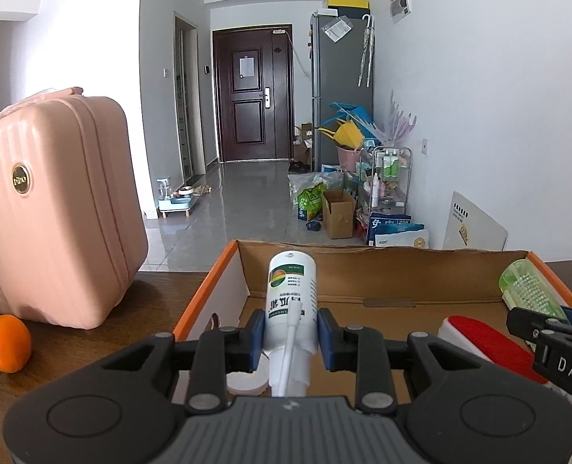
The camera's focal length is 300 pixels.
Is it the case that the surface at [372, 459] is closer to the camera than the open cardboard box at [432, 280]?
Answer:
Yes
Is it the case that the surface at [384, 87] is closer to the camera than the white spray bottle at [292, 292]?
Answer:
No
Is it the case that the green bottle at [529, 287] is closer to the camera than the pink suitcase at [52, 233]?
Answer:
Yes
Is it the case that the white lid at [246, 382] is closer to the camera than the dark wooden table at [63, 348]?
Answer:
Yes
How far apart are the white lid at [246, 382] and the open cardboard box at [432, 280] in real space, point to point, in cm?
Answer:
~21.2 cm
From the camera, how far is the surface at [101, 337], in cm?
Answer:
~25.7 cm
